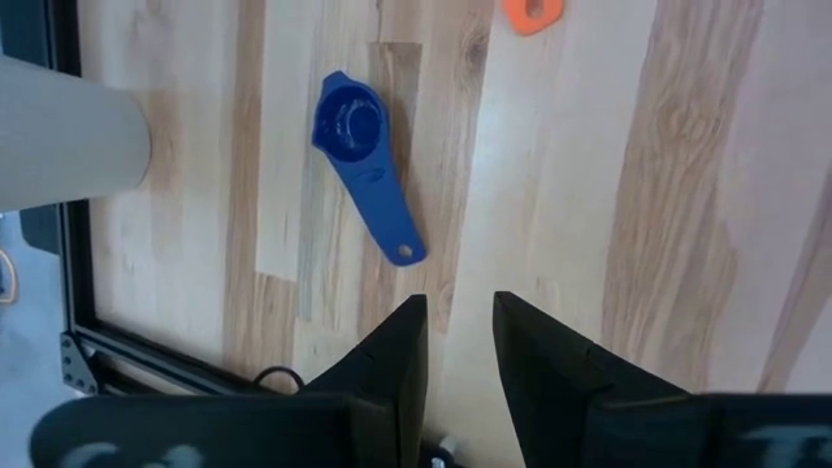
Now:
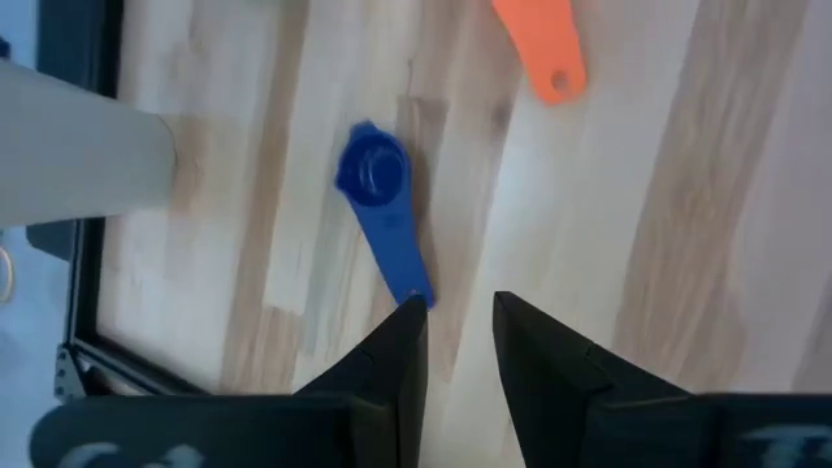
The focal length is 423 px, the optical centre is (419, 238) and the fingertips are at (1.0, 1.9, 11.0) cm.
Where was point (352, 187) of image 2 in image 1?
[331, 144]
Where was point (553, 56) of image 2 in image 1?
out of view
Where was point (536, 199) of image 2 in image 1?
[518, 138]
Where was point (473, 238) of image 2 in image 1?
[458, 185]
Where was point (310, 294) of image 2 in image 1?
[300, 258]
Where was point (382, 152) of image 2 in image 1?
[358, 104]
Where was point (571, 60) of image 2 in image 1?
out of view
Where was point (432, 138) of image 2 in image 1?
[407, 84]
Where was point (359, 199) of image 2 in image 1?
[338, 155]
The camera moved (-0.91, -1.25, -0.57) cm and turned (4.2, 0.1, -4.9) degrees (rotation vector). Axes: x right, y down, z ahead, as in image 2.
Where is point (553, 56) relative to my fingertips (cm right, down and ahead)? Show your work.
Match in image 1: out of view, so can't triangulate
Depth by eye ≈ 24.3 cm
Right of the camera = (x - centre x) · depth / focal length = (553 - 419) · 24.3 / 423 = 7.7 cm
Down from the camera = (y - centre y) · depth / focal length = (56 - 238) · 24.3 / 423 = -10.5 cm
Offset = (right, down, depth) - fingertips = (7.7, -10.5, 24.3) - (1.0, 1.9, 11.0) = (6.7, -12.4, 13.3) cm
Would closing now pinch that exact spot? no
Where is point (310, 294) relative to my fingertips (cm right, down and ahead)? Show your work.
Match in image 1: (300, 258)
Lens distortion: small
With the camera's turn undone = (300, 258) rotated by (-4.2, -0.1, 4.9) degrees = (296, 279)
Parallax in y = 279 - 294 = -15 px
Pixels from centre = 279 - 238 = 41 px
Depth = (focal length · move down - pixels from centre · move ahead) / parallax = (423 · (-1.25) - 41 · (-0.57)) / (-15) = (-528.75 - (-23.37)) / (-15) = -505.38 / (-15) = 33.7 cm
Right of the camera = (x - centre x) · depth / focal length = (310 - 419) · 33.7 / 423 = -8.7 cm
Down from the camera = (y - centre y) · depth / focal length = (294 - 238) · 33.7 / 423 = 4.5 cm
Offset = (right, down, depth) - fingertips = (-8.7, 4.5, 33.7) - (1.0, 1.9, 11.0) = (-9.7, 2.6, 22.7) cm
Would closing now pinch that exact spot? no
